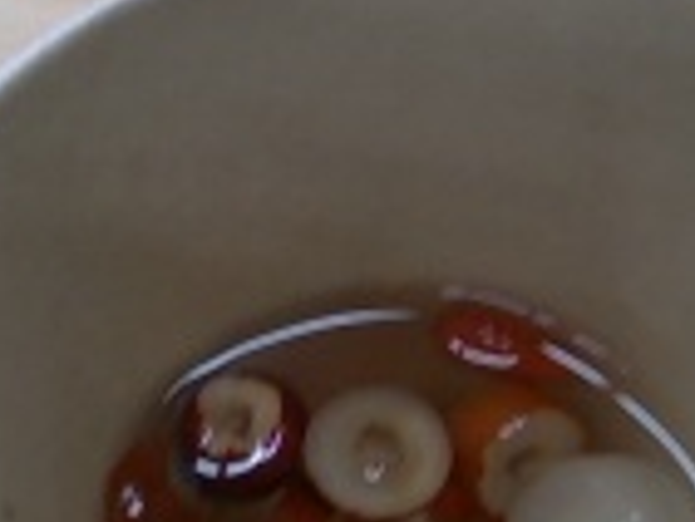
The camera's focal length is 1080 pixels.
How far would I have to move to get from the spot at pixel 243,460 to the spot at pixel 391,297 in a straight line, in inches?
1.1 in.
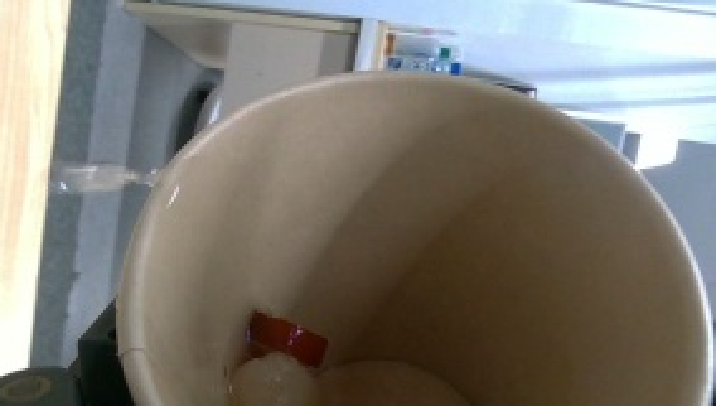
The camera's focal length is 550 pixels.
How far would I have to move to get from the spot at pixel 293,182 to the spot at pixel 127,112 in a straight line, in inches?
65.9 in.
